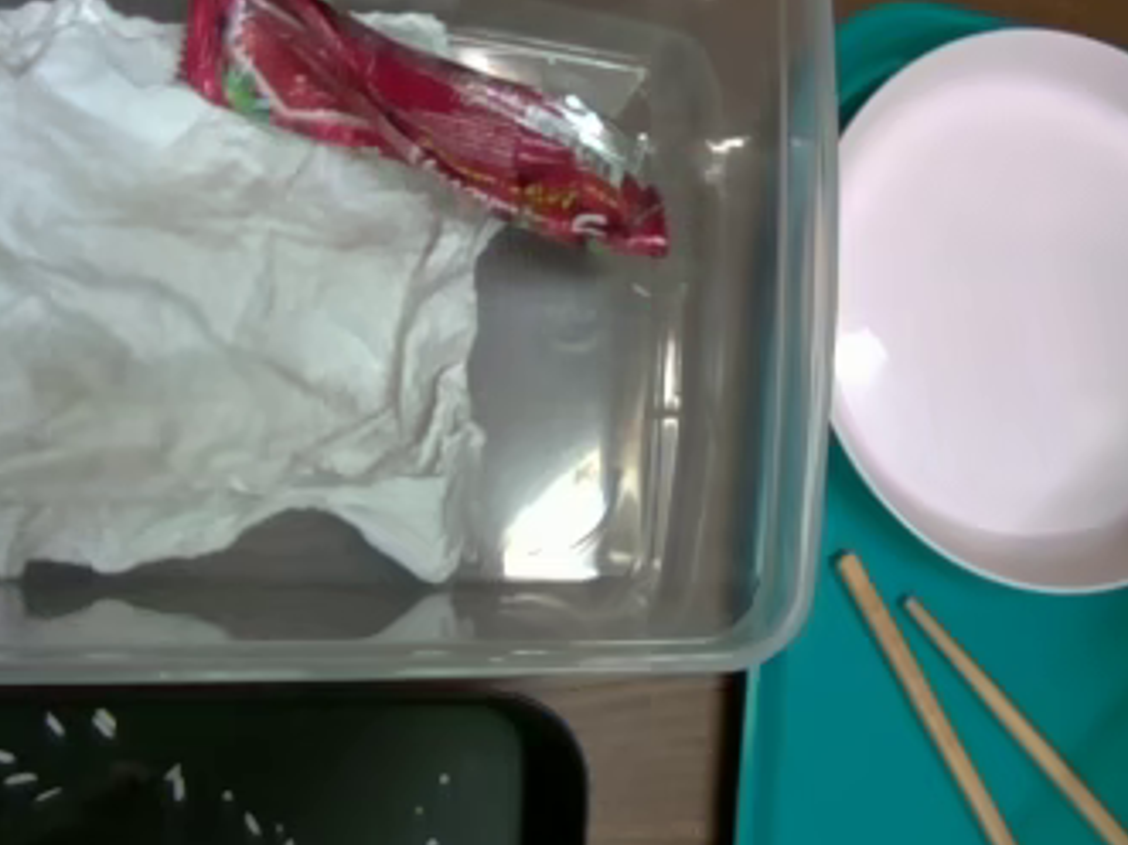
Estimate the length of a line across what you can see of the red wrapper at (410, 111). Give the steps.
Actual size ≈ 13.2 cm
Endpoints: (191, 1), (666, 239)
Apparent size = sqrt((666 - 191)^2 + (239 - 1)^2) = 531 px
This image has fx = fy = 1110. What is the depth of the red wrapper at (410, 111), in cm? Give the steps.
Depth = focal length * actual size / apparent size = 1110 * 13.2 / 531 = 27.6 cm
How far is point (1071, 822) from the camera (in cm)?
37.3
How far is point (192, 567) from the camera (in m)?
0.292
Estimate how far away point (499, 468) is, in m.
0.326
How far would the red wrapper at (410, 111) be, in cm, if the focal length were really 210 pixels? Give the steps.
Depth = focal length * actual size / apparent size = 210 * 13.2 / 531 = 5.2 cm
